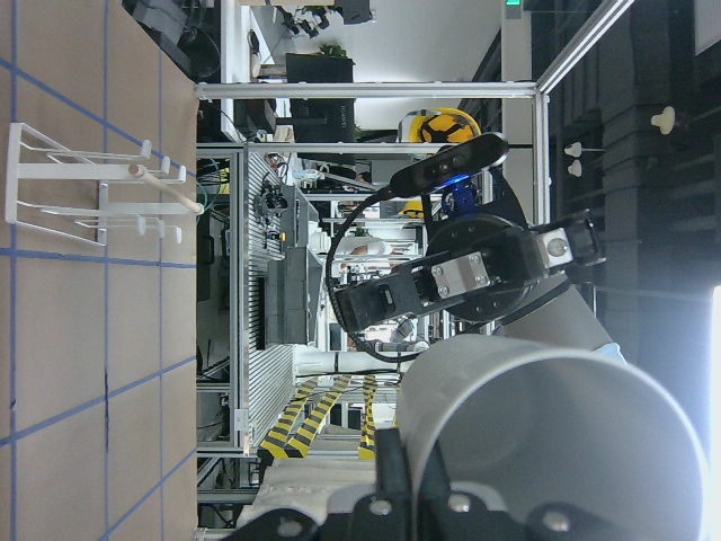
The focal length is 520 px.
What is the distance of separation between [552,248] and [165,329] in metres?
0.97

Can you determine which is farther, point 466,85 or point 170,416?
point 466,85

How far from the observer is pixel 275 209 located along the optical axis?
2.19 metres

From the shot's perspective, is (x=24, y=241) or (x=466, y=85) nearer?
(x=24, y=241)

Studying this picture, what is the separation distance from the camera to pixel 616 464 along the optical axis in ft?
0.58

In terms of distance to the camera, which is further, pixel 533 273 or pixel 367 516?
pixel 533 273

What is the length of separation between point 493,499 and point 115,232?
2.973 feet

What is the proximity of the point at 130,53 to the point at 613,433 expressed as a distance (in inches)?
42.89

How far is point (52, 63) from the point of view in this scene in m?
0.75

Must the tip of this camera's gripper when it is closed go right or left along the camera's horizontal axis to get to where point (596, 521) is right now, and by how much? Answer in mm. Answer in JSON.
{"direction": "right", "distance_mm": 34}

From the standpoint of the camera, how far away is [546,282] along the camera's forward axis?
46.5 cm

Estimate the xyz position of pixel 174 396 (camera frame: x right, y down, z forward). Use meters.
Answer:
(-0.441, 0.287, 1.216)

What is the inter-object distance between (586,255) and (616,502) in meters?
0.28

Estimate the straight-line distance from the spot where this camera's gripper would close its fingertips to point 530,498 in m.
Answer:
0.08

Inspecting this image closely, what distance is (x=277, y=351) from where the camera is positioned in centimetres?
245.0

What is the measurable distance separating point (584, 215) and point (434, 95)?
1.02 m

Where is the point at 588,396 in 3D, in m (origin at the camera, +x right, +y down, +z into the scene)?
(0.080, 0.044, 0.185)

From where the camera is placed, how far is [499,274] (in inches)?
14.44

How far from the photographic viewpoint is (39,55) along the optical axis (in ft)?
2.37

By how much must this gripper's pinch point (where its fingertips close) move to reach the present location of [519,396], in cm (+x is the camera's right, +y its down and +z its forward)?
(5.3, -0.6, 5.9)

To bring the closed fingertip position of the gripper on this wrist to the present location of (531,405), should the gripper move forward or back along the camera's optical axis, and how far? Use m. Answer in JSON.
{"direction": "forward", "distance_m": 0.058}

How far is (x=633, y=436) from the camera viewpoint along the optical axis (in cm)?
17.2

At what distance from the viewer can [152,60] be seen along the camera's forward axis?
1.10 meters

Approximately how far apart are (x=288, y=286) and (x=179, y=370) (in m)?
0.88

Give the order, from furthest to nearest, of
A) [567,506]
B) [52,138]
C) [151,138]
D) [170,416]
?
[170,416] > [151,138] > [52,138] > [567,506]

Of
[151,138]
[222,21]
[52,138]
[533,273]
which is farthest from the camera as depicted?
[222,21]

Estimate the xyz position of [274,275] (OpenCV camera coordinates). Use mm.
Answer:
(-361, 12, 2108)
